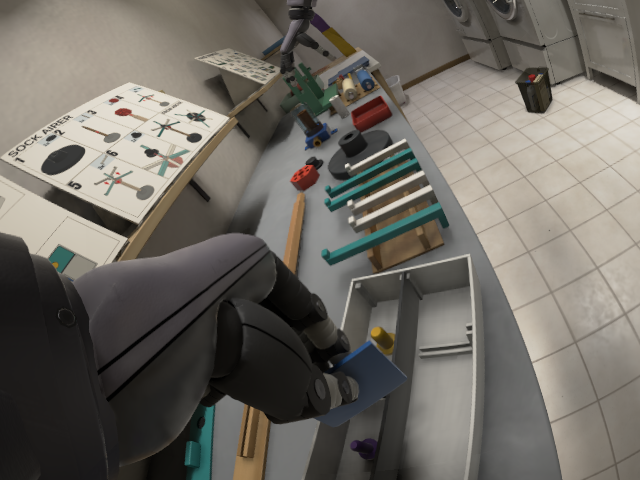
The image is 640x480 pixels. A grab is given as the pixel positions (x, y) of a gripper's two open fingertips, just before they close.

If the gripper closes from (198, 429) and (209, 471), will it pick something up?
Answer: No

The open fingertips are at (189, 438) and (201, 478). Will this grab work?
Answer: Yes

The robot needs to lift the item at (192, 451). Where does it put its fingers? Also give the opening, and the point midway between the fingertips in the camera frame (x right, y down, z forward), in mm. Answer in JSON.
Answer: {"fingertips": [[192, 478], [198, 434]], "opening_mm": 67, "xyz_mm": [-165, 286, 297]}

